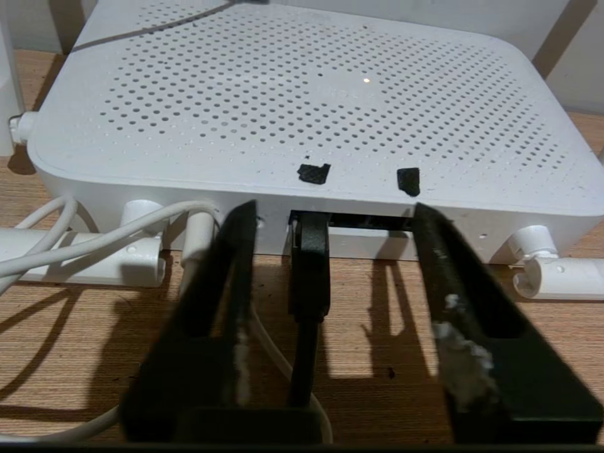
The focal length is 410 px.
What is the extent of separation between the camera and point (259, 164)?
0.128m

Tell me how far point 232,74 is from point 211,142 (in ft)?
0.119

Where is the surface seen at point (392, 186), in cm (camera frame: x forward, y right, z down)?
(13.3, 2.9, -1.3)

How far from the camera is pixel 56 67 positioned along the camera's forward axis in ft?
0.632

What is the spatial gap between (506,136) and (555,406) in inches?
4.59

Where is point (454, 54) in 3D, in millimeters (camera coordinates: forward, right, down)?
(186, 69, -78)

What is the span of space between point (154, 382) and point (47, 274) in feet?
0.204

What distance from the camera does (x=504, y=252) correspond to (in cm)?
15.7

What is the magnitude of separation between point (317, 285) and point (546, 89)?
0.145m

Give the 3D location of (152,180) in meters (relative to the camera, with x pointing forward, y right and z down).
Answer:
(0.120, -0.044, -0.013)

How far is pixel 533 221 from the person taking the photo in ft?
0.469

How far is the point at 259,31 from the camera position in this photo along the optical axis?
172 mm

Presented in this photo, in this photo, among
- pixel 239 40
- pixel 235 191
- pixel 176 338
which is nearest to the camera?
pixel 176 338

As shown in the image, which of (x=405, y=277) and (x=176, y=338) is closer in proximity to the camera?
(x=176, y=338)

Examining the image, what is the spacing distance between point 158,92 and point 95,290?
0.070 meters

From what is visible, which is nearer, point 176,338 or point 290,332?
point 176,338

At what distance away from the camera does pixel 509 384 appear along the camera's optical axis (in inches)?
2.78

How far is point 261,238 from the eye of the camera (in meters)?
0.142

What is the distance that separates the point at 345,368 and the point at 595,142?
238 millimetres

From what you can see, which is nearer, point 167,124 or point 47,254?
point 47,254

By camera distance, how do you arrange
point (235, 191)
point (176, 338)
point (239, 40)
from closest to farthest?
point (176, 338)
point (235, 191)
point (239, 40)

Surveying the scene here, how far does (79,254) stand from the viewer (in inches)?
4.01

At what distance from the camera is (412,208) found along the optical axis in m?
0.133
